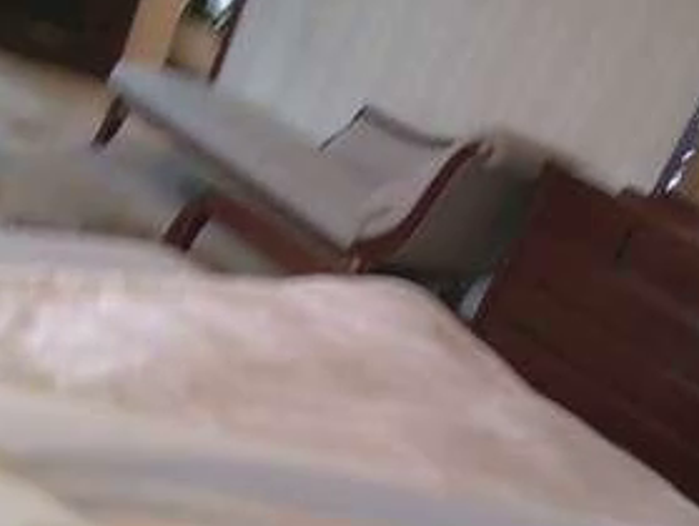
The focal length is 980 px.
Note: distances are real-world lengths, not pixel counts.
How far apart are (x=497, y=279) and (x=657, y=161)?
779 mm

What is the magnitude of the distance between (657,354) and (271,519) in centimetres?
264.3

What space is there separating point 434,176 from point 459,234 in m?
0.280

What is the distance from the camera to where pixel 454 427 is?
138.7cm

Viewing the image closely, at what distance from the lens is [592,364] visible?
321.7 centimetres

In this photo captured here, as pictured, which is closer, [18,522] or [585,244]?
[18,522]

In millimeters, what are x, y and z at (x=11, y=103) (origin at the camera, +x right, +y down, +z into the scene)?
(-1407, -650, 4544)

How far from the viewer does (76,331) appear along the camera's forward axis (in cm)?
122.2

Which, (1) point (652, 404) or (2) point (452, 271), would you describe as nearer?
(1) point (652, 404)

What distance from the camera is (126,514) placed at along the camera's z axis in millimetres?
619

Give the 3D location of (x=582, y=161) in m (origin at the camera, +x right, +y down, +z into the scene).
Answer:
(0.907, -0.394, 3.822)

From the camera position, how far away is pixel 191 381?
1191 millimetres

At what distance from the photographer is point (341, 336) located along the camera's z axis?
1.556 meters

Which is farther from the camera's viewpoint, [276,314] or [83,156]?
[83,156]

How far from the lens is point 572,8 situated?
3894 mm

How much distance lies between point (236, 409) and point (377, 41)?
3.509m

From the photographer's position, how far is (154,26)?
5651 millimetres

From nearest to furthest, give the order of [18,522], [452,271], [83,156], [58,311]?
[18,522], [58,311], [452,271], [83,156]

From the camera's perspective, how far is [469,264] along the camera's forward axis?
3.708m

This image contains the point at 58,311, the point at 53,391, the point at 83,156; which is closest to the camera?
the point at 53,391

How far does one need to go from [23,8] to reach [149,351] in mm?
4376

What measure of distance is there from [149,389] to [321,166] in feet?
10.084

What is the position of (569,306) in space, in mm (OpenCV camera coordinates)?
(746, 146, 3284)
